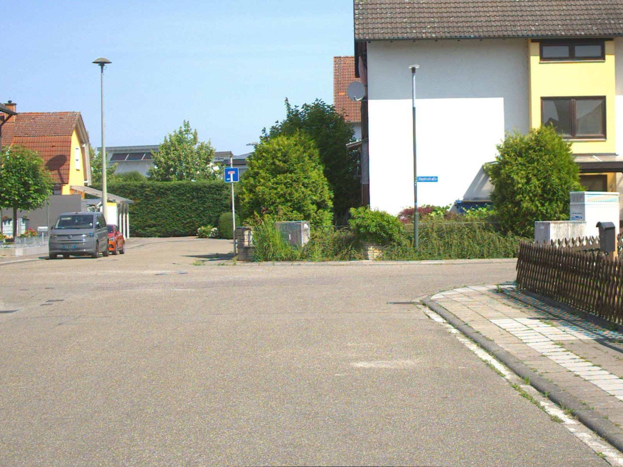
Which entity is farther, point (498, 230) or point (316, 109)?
point (316, 109)

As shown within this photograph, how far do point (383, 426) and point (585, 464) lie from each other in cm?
169

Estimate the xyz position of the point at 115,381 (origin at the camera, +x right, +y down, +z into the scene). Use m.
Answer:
(-1.65, 1.23, 11.23)

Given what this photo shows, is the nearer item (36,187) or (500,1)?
(500,1)

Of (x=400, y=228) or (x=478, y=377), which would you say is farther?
(x=400, y=228)

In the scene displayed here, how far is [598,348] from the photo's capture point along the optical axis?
1344 cm

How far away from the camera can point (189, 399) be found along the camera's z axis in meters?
10.1

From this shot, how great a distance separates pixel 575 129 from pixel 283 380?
3206 centimetres

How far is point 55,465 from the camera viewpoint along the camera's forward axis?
762 cm

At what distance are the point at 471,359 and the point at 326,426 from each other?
429 centimetres

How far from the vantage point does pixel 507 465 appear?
7742 millimetres

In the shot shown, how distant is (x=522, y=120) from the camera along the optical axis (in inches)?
1679

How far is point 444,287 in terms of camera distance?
77.5ft

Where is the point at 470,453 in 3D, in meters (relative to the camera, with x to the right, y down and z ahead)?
(0.96, 1.32, 8.03)

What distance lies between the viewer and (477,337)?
15.3 m

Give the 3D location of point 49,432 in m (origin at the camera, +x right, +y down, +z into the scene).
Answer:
(-1.70, 1.28, 8.69)

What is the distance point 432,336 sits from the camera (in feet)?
49.6

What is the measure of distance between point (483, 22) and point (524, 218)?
357 inches

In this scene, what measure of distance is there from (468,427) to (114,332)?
7511 mm

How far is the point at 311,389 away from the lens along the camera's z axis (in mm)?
10829

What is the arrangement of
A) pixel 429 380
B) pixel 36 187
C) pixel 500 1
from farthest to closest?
1. pixel 36 187
2. pixel 500 1
3. pixel 429 380

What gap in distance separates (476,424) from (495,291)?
12.3m

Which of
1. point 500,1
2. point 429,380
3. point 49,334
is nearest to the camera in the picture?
point 429,380
